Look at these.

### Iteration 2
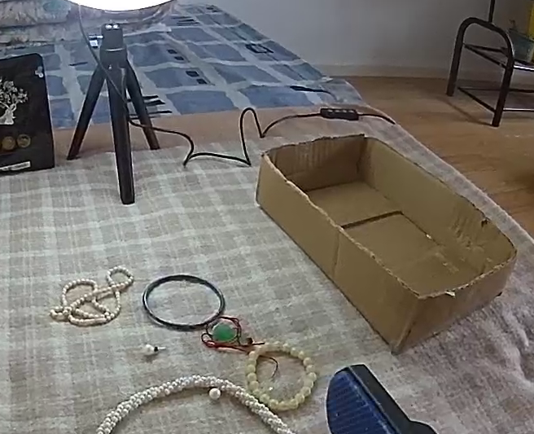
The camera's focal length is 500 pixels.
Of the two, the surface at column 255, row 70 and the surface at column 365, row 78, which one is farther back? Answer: The surface at column 365, row 78

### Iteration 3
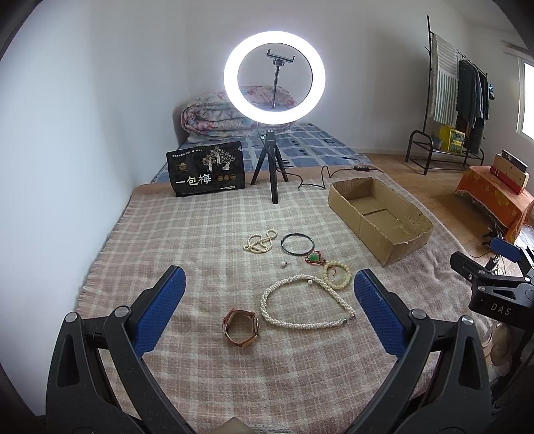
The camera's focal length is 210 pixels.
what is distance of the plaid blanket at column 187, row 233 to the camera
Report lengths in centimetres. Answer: 46.6 cm
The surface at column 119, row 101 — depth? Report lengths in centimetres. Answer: 49.1 cm
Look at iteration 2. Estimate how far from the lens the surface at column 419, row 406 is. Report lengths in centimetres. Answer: 37.0 cm
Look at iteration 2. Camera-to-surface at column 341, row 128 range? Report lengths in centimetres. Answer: 79.6 cm

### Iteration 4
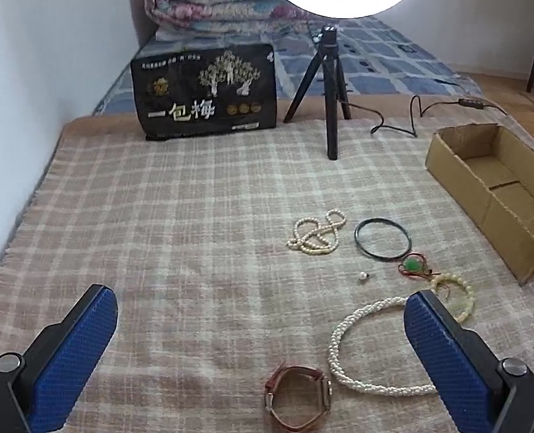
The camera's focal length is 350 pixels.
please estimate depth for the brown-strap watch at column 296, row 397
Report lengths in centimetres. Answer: 27.8 cm

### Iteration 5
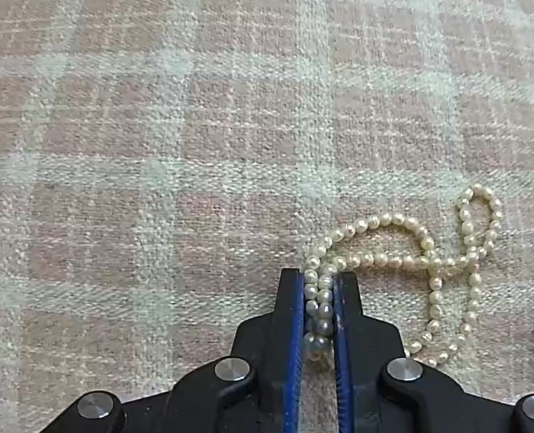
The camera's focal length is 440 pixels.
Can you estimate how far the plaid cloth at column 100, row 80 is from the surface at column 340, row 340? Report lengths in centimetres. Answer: 11.4 cm
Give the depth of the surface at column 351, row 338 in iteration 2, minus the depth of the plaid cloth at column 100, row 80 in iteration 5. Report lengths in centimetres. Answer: 28.2 cm
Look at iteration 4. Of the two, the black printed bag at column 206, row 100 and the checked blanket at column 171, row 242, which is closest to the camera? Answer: The checked blanket
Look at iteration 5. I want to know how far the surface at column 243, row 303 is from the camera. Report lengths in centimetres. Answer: 12.5 cm
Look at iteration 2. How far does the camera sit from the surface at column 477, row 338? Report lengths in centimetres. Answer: 43.9 cm
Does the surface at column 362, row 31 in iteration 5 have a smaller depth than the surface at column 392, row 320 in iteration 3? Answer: No
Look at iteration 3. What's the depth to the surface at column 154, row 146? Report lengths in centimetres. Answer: 82.7 cm
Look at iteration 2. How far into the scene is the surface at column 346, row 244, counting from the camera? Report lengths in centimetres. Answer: 43.7 cm
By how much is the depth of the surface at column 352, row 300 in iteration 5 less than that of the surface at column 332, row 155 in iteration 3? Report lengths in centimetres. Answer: 84.1 cm
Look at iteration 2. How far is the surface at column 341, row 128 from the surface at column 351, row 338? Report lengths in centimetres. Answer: 44.8 cm
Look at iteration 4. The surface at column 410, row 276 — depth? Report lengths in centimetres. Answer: 36.4 cm
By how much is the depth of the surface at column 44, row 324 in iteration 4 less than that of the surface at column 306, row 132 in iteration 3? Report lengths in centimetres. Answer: 104.3 cm
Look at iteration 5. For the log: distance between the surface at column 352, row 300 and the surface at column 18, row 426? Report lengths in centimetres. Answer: 11.0 cm
